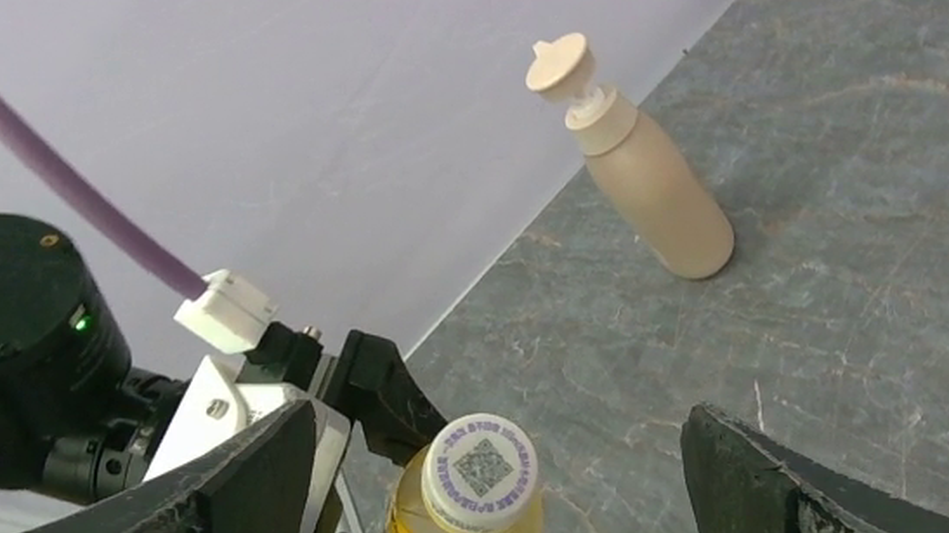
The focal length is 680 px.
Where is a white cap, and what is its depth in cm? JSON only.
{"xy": [481, 460], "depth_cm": 17.4}
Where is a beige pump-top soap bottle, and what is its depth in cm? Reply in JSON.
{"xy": [635, 162], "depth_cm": 46.4}
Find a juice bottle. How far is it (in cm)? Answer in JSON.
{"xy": [465, 518], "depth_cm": 17.0}
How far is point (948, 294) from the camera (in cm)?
40.8
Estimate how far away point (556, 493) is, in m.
0.519
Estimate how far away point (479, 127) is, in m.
0.742
